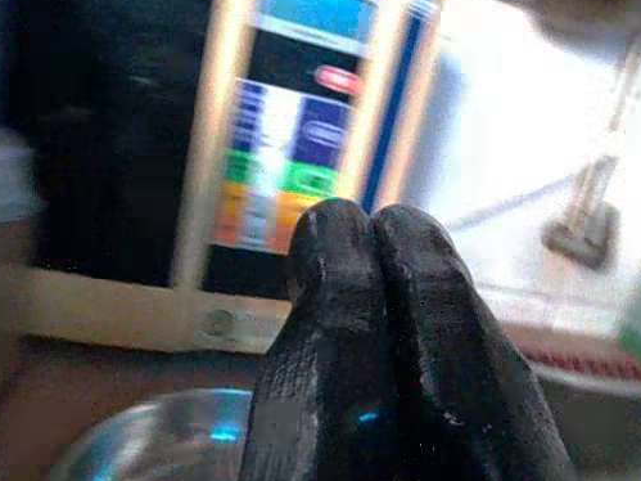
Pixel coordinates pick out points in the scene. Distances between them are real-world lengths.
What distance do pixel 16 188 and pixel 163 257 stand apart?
8.7cm

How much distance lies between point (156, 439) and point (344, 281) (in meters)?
0.212

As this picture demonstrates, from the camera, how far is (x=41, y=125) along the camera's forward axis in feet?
0.888

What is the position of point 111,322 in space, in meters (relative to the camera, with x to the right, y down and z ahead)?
(-0.124, 0.048, 0.312)

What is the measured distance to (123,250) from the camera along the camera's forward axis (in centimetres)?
29.9

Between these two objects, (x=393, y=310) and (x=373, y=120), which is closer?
(x=393, y=310)

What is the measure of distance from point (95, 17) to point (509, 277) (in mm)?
457

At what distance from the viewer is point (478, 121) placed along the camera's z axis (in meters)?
0.492

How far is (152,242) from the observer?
0.301 metres

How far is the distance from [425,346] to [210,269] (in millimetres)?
263

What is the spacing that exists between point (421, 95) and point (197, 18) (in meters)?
0.135

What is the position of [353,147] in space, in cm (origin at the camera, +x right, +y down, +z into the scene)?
(2.0, -5.7, 31.0)

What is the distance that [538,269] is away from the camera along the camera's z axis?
0.557 m

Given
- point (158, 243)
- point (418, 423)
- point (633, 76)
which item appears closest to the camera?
point (418, 423)

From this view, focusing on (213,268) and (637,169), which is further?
(637,169)

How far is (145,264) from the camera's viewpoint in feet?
0.999

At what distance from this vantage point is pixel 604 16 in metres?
0.433

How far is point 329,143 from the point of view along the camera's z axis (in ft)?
1.003

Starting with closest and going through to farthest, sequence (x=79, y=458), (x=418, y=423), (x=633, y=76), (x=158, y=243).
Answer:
(x=418, y=423) → (x=79, y=458) → (x=158, y=243) → (x=633, y=76)

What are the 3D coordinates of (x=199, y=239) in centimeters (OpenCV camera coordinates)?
(-7.1, -0.1, 30.6)

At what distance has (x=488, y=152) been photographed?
502 mm

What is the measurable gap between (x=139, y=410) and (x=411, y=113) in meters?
0.220
